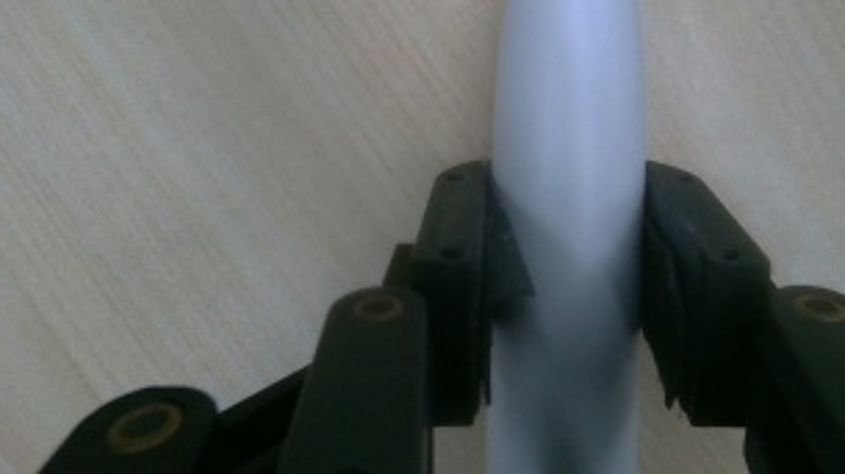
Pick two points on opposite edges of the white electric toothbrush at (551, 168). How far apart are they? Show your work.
Actual span ≈ 2.2 cm
Opposite edges: (493, 168), (643, 170)
Apparent span = √((643 − 493)² + (170 − 168)²) = 150 px
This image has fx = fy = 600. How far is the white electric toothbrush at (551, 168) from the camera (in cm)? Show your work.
Depth = focal length × actual span / apparent span = 600 × 2.2 / 150 = 8.8 cm
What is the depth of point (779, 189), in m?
0.12
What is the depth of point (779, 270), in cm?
11.9
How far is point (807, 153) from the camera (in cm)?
11.7
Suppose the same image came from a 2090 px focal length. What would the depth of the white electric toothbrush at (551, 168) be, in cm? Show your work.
Depth = focal length × actual span / apparent span = 2090 × 2.2 / 150 = 30.7 cm
